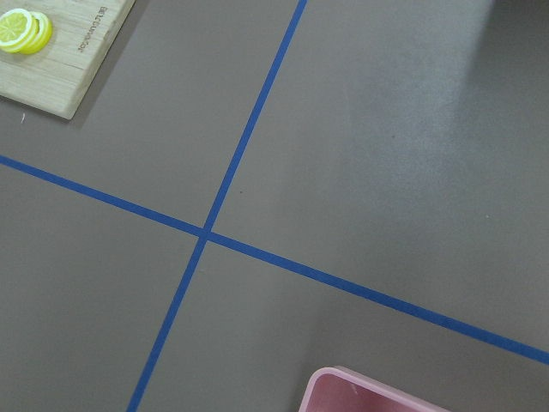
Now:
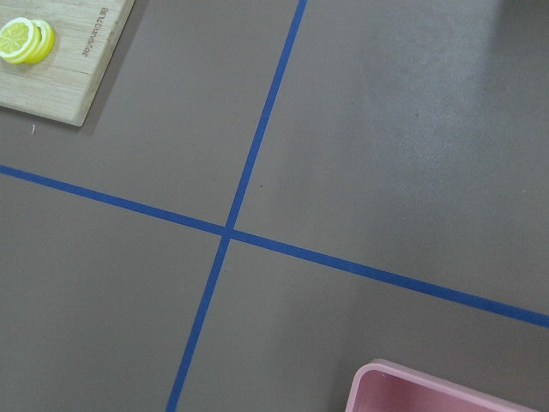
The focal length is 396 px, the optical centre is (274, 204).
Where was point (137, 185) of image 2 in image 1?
[121, 182]
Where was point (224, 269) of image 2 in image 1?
[198, 270]
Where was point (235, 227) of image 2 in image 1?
[212, 230]
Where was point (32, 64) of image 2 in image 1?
[27, 55]
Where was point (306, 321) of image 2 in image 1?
[273, 325]
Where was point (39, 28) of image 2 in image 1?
[38, 21]
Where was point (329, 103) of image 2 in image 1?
[313, 118]
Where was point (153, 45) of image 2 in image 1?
[148, 47]
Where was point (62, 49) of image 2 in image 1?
[58, 42]
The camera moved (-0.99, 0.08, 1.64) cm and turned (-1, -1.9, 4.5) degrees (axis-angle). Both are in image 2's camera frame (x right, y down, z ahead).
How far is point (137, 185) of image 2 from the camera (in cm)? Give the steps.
Match in image 1: (121, 182)
Lens distortion: small
Without the rotation = (121, 182) rotated by (1, 1.9, -4.5) degrees = (134, 187)
Parallax in x = 134 - 137 = -3 px, too small to triangulate
Depth by eye ~ 46.0 cm
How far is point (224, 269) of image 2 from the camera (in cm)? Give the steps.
Match in image 1: (198, 270)
Lens distortion: small
Without the rotation = (198, 270) rotated by (1, 1.9, -4.5) degrees = (217, 268)
Parallax in x = 217 - 224 = -7 px, too small to triangulate
Depth by eye ~ 41.6 cm
